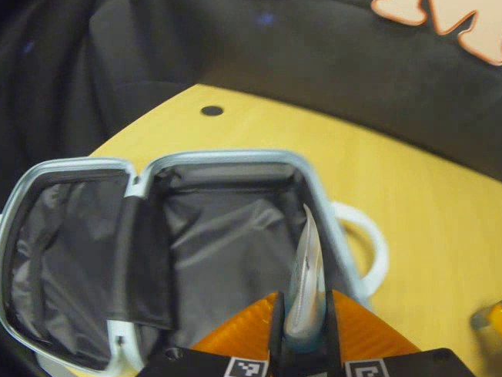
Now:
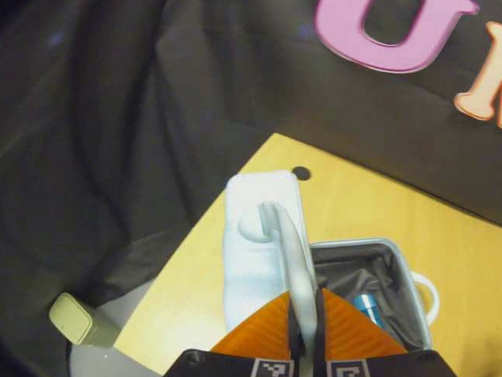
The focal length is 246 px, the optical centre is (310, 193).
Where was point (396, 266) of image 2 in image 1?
[308, 193]
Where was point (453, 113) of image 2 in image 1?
[376, 21]
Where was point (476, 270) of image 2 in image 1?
[454, 217]
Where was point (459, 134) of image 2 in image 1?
[391, 46]
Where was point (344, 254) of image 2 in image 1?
[227, 174]
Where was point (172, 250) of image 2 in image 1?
hidden
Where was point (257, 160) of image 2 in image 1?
[167, 104]
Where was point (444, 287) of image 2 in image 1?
[407, 240]
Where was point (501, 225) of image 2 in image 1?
[480, 171]
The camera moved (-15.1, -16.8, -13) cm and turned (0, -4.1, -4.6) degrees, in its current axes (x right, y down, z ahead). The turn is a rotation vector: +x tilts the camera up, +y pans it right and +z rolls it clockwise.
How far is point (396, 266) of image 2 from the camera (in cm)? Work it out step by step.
Same point in image 1: (308, 193)
Lens distortion: too large to triangulate
Depth by eye ≈ 45.3 cm
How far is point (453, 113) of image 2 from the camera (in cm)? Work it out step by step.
Same point in image 1: (376, 21)
Lens distortion: too large to triangulate
Depth by eye ≈ 50.1 cm
